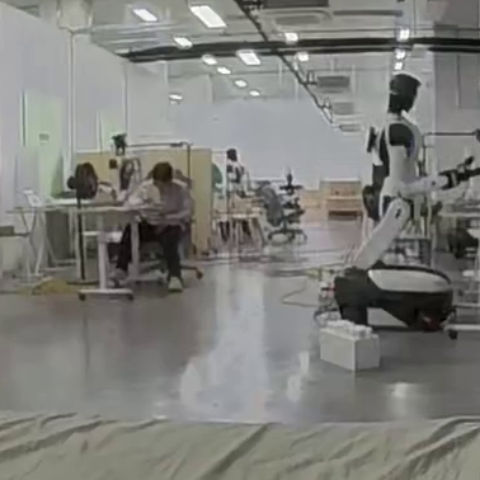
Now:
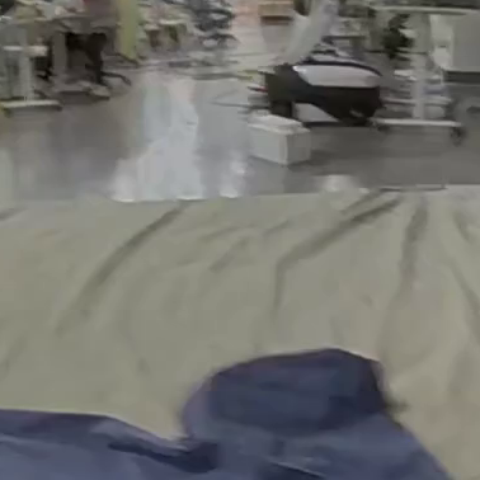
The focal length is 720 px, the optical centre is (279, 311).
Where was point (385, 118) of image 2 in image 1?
[454, 324]
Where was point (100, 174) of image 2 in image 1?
[172, 368]
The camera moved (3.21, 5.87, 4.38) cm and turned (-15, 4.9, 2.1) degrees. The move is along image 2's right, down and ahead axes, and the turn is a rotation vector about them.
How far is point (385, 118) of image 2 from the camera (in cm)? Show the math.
Match in image 1: (454, 324)
Lens distortion: too large to triangulate
Estimated depth ≈ 422.1 cm
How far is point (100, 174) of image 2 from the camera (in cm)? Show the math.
Match in image 1: (172, 368)
Lens distortion: too large to triangulate
Estimated depth ≈ 341.6 cm
